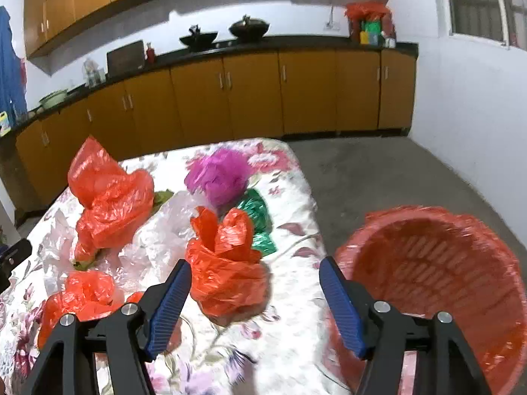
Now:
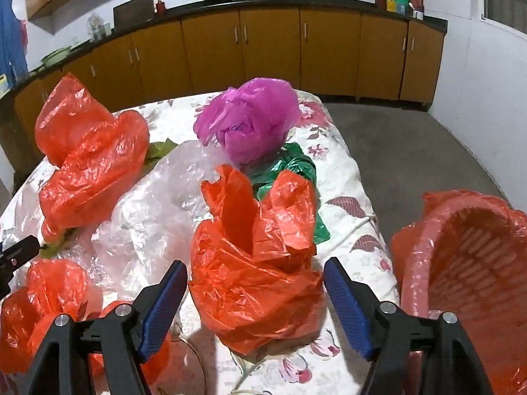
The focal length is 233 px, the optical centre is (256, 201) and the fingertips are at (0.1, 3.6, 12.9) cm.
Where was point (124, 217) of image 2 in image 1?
[142, 240]
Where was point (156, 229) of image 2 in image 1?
[163, 248]
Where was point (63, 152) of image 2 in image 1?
[90, 196]
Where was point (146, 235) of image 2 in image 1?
[156, 251]
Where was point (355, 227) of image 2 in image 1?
[295, 242]
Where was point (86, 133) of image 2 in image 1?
[110, 184]
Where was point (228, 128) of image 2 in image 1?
[207, 181]
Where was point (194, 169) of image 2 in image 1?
[186, 210]
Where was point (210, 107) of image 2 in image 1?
[194, 169]
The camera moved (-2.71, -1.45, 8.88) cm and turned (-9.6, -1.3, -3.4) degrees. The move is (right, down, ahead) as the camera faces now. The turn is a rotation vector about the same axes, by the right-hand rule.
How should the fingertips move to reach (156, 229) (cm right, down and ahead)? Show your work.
Match in image 1: (163, 248)
Lens distortion: small
With the camera's turn undone = (163, 248) rotated by (9.6, 1.3, 3.4) degrees = (169, 203)
Disparity in y = 203 − 229 = -26 px
Pixels from centre = 203 − 201 = 2 px
Depth = (focal length × move down − pixels from centre × move ahead) ÷ disparity = (233 × (-1.45) − 2 × 8.88) ÷ (-26) = (-337.85 − 17.76) ÷ (-26) = -355.61 ÷ (-26) = 13.7 cm
Right of the camera ≈ -6.3 cm
Down from the camera ≈ 1.8 cm
Offset = (right, down, depth) − fingertips = (-6.3, 1.8, 13.7) − (0.1, 3.6, 12.9) = (-6.4, -1.8, 0.8) cm
Is that point where the fingertips would close? no
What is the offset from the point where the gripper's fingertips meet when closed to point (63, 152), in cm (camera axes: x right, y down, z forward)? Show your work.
Match in image 1: (90, 196)
Lens distortion: too large to triangulate
Depth ≈ 16.2 cm
Right of the camera ≈ -18.5 cm
Down from the camera ≈ -4.7 cm
Offset = (right, down, depth) − fingertips = (-18.5, -4.7, 16.2) − (0.1, 3.6, 12.9) = (-18.6, -8.3, 3.3) cm
Is that point where the fingertips would close? no
